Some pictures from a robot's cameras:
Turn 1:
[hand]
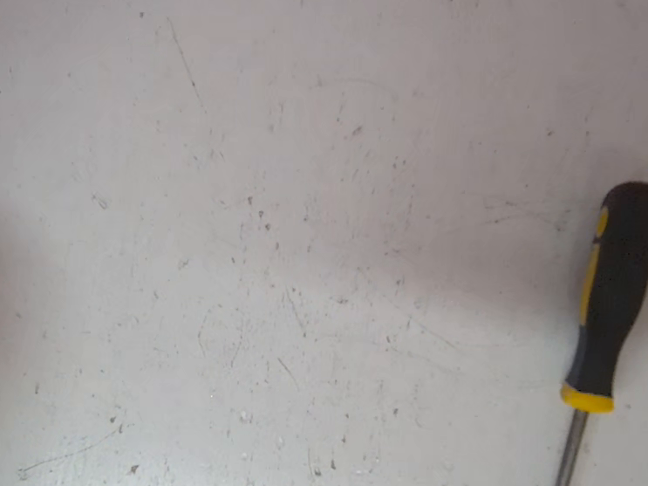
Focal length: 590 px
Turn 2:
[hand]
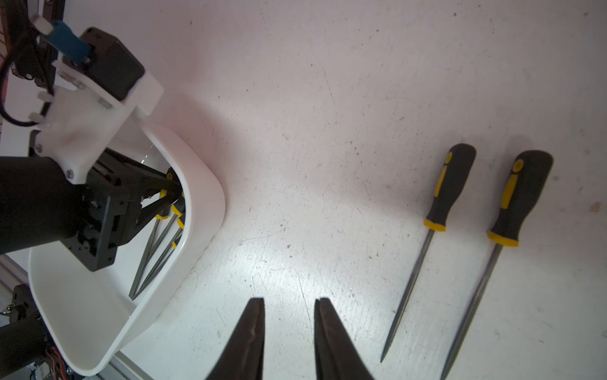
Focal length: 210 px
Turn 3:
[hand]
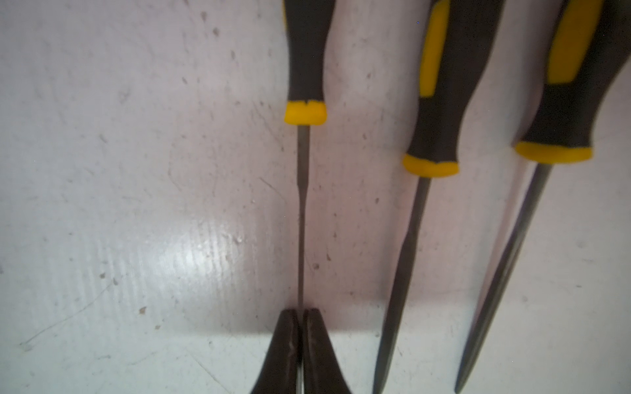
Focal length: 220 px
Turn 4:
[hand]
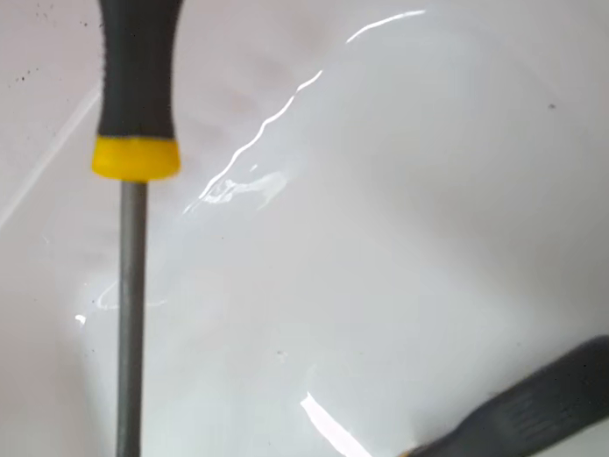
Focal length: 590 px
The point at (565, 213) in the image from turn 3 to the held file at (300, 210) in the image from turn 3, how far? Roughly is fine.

11 cm

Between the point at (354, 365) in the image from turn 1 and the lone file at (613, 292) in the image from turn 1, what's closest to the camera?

The lone file at (613, 292) in the image from turn 1

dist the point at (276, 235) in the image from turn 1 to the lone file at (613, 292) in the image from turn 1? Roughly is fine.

11 cm

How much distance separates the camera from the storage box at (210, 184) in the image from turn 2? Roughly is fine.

21 cm

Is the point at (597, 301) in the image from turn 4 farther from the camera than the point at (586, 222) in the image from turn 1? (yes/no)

No

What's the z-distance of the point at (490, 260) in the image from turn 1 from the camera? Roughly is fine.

20 cm

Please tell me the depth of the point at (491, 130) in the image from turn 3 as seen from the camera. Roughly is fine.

8 cm

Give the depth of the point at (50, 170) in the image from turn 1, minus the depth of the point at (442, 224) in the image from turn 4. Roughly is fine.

5 cm

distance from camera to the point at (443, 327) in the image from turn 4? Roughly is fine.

19 cm

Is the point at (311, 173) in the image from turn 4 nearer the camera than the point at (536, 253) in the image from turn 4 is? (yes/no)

No

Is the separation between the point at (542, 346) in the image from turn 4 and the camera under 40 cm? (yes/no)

Yes

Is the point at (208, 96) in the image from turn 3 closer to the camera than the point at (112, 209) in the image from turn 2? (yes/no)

Yes

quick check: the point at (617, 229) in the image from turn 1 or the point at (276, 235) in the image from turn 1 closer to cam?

The point at (617, 229) in the image from turn 1

